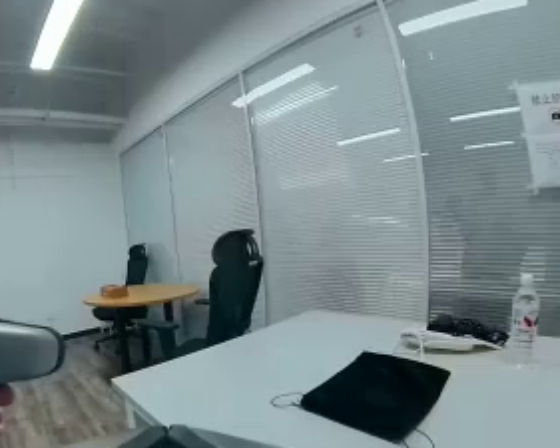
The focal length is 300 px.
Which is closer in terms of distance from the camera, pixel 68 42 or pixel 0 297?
pixel 0 297

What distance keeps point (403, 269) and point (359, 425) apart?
4.283 feet

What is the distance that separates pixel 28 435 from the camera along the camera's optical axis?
1.064 m

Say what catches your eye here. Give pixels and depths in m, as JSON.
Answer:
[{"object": "bag", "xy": [375, 393], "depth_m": 0.612}]

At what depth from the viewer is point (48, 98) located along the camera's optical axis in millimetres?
2890

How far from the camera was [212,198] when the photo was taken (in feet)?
8.450

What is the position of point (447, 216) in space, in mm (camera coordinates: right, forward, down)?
(845, 1564, -60)

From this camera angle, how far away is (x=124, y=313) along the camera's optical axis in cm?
224.0

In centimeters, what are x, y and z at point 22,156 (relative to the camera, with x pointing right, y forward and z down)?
(-285.4, 267.3, -95.6)

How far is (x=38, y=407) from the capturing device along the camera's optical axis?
138.8 cm

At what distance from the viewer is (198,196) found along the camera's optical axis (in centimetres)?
268.0

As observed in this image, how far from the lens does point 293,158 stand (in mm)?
2093

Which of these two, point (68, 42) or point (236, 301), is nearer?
point (236, 301)

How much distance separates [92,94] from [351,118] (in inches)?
130.35

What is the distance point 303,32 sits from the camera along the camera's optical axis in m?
1.974

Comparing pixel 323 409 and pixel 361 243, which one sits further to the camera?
pixel 361 243

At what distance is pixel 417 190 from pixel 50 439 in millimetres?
2477

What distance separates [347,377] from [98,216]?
358.8 cm
